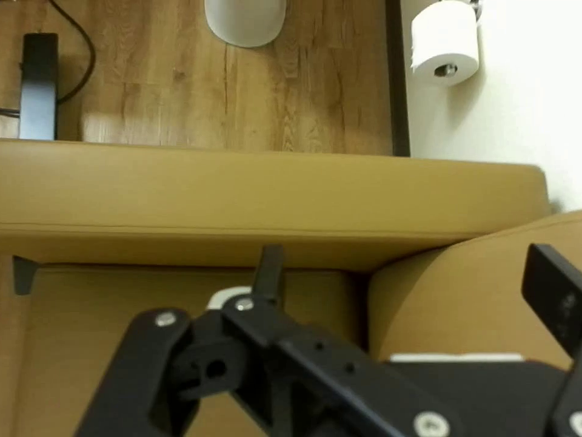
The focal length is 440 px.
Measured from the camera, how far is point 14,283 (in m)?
1.099

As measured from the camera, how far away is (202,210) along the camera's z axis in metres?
0.486

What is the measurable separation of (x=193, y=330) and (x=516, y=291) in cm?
39.9

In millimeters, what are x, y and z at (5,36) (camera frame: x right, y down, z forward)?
(-763, -487, 1258)

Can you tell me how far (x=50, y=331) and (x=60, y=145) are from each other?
0.305 m

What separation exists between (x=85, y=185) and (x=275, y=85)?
2.942ft

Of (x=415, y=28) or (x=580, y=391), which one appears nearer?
(x=580, y=391)

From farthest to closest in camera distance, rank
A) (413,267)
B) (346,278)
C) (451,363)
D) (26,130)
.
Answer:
(26,130)
(346,278)
(413,267)
(451,363)

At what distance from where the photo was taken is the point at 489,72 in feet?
2.606

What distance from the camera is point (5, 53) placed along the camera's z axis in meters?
1.245

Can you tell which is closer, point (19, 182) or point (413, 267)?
point (19, 182)

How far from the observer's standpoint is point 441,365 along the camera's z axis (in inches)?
3.69

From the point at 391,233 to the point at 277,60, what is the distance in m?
0.955

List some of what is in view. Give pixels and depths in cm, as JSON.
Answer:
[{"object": "toilet paper roll", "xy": [440, 36], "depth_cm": 77.1}, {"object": "brown armchair", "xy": [237, 194], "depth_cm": 49.4}]

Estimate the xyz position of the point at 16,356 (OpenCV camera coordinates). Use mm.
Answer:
(-623, 315, 1067)

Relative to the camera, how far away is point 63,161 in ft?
1.602

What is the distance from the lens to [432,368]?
0.093 m

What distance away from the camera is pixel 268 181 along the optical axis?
0.501m
